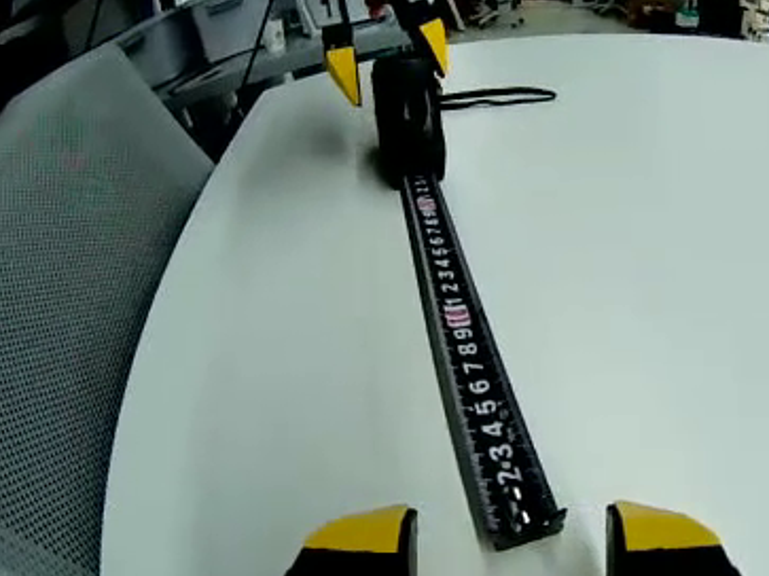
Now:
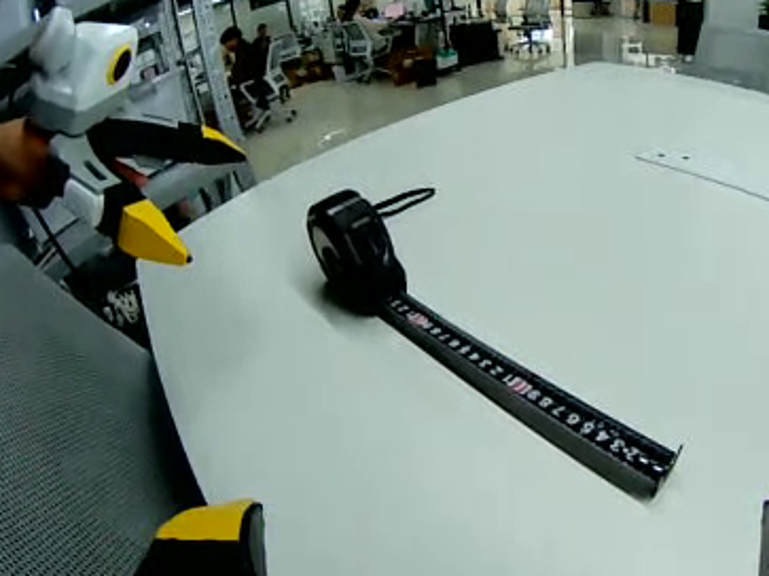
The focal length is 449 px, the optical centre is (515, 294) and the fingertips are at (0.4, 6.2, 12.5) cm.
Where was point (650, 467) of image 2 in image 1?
[518, 509]
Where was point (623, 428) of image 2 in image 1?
[524, 436]
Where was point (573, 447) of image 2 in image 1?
[453, 421]
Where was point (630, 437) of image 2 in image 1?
[523, 452]
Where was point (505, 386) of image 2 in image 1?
[441, 308]
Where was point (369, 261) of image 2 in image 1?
[403, 125]
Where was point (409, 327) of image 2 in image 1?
[412, 209]
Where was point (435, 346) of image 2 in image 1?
[418, 236]
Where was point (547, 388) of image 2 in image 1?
[483, 334]
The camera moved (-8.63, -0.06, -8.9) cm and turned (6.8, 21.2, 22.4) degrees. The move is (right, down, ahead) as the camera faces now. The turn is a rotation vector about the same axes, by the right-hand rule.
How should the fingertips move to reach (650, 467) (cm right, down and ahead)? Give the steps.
Match in image 1: (518, 509)
Lens distortion: noticeable, but triangulation still works here
Corrected for the turn = (518, 509) rotated by (-6.8, -21.2, -22.4) degrees = (448, 601)
Parallax in x = 448 − 650 = -202 px
Pixels from centre = 448 − 515 = -67 px
Depth = (focal length × move right − pixels from centre × move ahead) ÷ parallax = (449 × (-8.63) − (-67) × (-8.9)) ÷ (-202) = (-3874.87 − 596.3) ÷ (-202) = -4471.17 ÷ (-202) = 22.1 cm
Right of the camera ≈ 7.2 cm
Down from the camera ≈ 9.3 cm
Offset = (right, down, depth) − fingertips = (7.2, 9.3, 22.1) − (0.4, 6.2, 12.5) = (6.8, 3.1, 9.6) cm
Between the fingers? no
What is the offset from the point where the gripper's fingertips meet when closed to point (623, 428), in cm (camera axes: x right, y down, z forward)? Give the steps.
Match in image 1: (524, 436)
Lens distortion: small
Corrected for the turn = (524, 436) rotated by (-6.8, -21.2, -22.4) degrees = (424, 522)
Parallax in x = 424 − 623 = -199 px
Pixels from centre = 424 − 515 = -91 px
Depth = (focal length × move right − pixels from centre × move ahead) ÷ parallax = (449 × (-8.63) − (-91) × (-8.9)) ÷ (-199) = (-3874.87 − 809.9) ÷ (-199) = -4684.77 ÷ (-199) = 23.5 cm
Right of the camera ≈ 6.0 cm
Down from the camera ≈ 7.4 cm
Offset = (right, down, depth) − fingertips = (6.0, 7.4, 23.5) − (0.4, 6.2, 12.5) = (5.6, 1.2, 11.0) cm
Between the fingers? no
